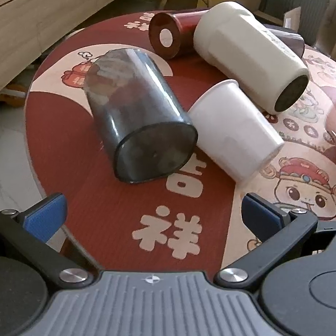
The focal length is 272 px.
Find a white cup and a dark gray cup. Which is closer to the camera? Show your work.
White cup: at (234, 132), depth ~ 19.0 cm
Dark gray cup: at (139, 121), depth ~ 16.7 cm
Depths: 16.7 < 19.0
Answer: dark gray cup
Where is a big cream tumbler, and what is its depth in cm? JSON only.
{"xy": [251, 63], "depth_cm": 26.9}
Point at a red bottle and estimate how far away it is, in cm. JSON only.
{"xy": [172, 33], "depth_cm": 32.6}
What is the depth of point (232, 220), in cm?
18.9
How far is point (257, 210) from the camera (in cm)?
11.7
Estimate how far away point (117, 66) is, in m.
0.20
